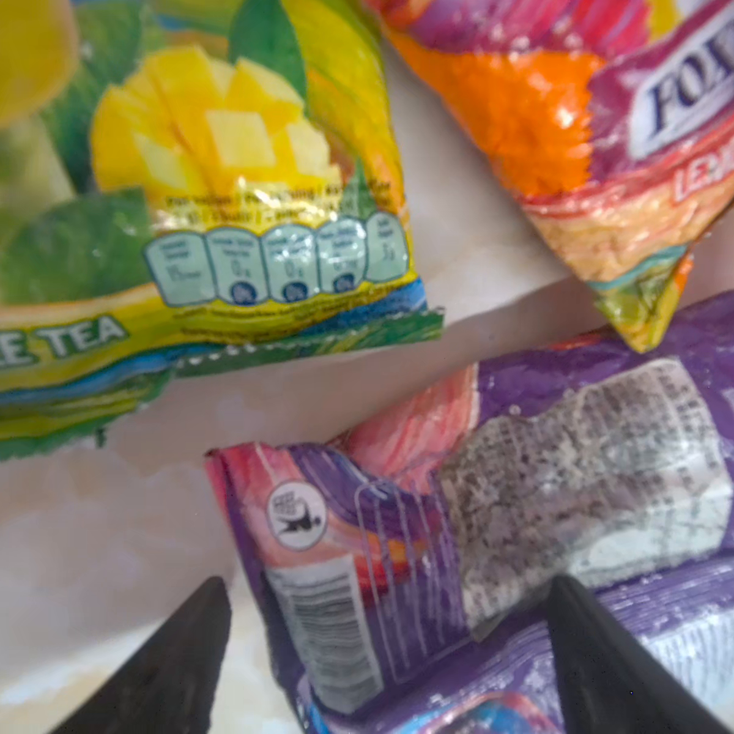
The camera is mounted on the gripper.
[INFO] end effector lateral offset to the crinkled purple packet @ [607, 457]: Right by 4.5 centimeters.
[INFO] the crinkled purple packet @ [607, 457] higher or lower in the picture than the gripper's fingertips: Higher.
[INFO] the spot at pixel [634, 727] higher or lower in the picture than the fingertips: Lower.
